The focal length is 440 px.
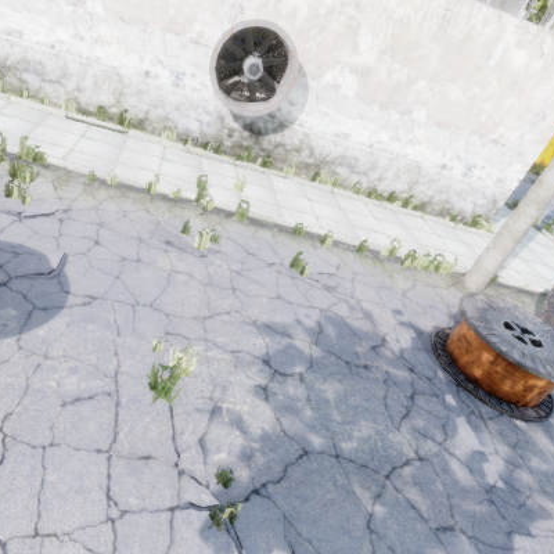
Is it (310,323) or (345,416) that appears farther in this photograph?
(310,323)

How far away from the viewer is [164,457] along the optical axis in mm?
4333

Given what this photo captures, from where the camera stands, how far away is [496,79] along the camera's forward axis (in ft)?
42.2

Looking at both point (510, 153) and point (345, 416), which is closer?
point (345, 416)

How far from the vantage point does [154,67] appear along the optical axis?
11.2 m

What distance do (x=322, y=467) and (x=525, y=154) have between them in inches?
504

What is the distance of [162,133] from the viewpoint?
11878 millimetres

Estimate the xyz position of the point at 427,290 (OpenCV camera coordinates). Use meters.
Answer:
(3.14, 0.28, 10.04)

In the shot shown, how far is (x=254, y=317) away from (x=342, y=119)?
317 inches

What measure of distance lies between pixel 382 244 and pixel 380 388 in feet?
17.6

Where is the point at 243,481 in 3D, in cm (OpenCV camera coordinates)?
(-37, 209, 453)

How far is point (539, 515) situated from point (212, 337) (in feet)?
14.8

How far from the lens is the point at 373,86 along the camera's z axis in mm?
12424

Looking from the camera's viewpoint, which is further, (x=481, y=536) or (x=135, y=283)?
(x=135, y=283)

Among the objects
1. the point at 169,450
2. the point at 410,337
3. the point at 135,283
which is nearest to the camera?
the point at 169,450

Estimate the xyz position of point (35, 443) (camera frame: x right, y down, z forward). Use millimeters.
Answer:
(-2301, 1584, 3935)

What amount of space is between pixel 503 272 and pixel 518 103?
4.79 metres

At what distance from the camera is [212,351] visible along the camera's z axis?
233 inches

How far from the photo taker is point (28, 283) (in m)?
5.59

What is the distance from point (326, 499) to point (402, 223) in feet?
31.9

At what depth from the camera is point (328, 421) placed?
18.7 feet

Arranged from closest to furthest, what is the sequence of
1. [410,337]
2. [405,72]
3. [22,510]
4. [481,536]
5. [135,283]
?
[22,510], [481,536], [135,283], [410,337], [405,72]

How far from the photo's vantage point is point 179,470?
4.34 m
